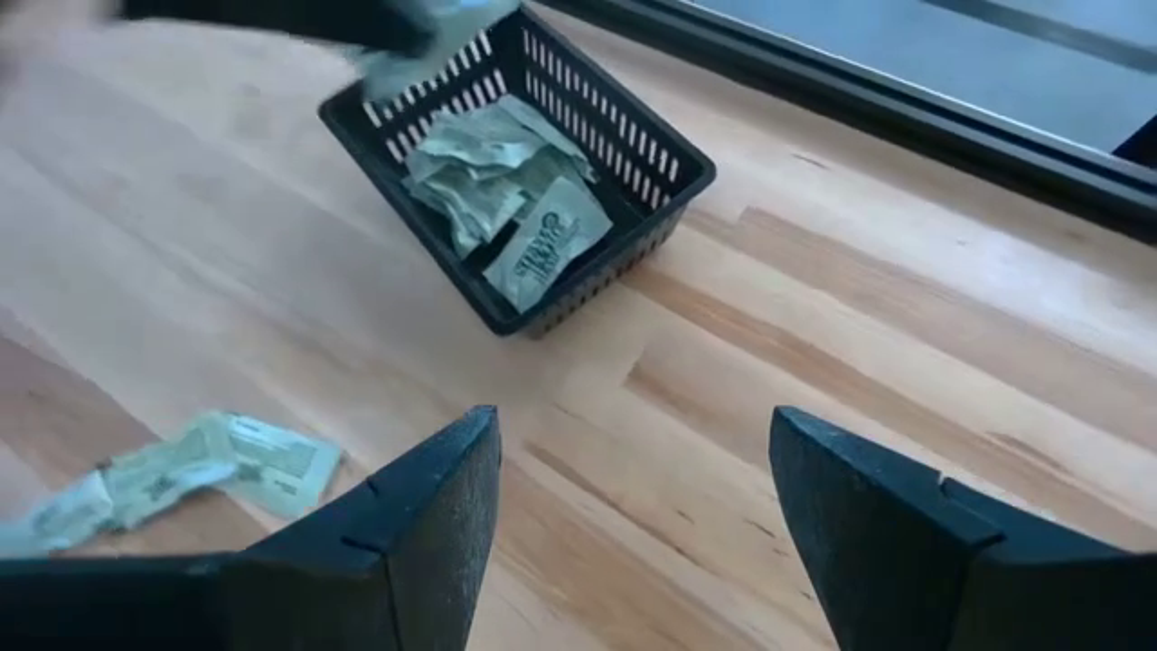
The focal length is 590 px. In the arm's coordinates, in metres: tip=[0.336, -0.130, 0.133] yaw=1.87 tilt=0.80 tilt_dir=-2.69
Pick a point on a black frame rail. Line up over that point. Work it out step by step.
Black frame rail: pixel (1098, 187)
Where the gripper would land: (669, 519)
Gap right in the picture ≈ 0.199 m
Gap up in the picture ≈ 0.140 m
Picture right, in the arm's axes = (cos(yaw), sin(yaw)) = (cos(1.87), sin(1.87)) = (-0.295, 0.956)
Picture up, in the arm's axes = (-sin(yaw), cos(yaw)) = (-0.956, -0.295)
Move = gap right · picture right + gap up · picture up = 0.199 · (-0.295, 0.956) + 0.140 · (-0.956, -0.295) = (-0.193, 0.149) m
New position = tip + move = (0.336, -0.130) + (-0.193, 0.149) = (0.143, 0.019) m
Length of the move = √((-0.193)² + 0.149²) = 0.244 m
Lined up before the move (within 0.02 m)? 0.244 ≥ 0.02, so no
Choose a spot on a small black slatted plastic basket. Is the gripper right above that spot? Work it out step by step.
Small black slatted plastic basket: pixel (519, 60)
Where the gripper would land: (669, 519)
Gap right in the picture ≈ -0.067 m
Gap up in the picture ≈ 0.230 m
Picture right, in the arm's axes = (cos(yaw), sin(yaw)) = (cos(1.87), sin(1.87)) = (-0.295, 0.956)
Picture up, in the arm's axes = (-sin(yaw), cos(yaw)) = (-0.956, -0.295)
Move = gap right · picture right + gap up · picture up = -0.067 · (-0.295, 0.956) + 0.230 · (-0.956, -0.295) = (-0.200, -0.132) m
New position = tip + move = (0.336, -0.130) + (-0.200, -0.132) = (0.136, -0.262) m
Length of the move = √((-0.200)² + (-0.132)²) = 0.240 m
Lined up (within 0.02 m)? 0.240 ≥ 0.02, so no
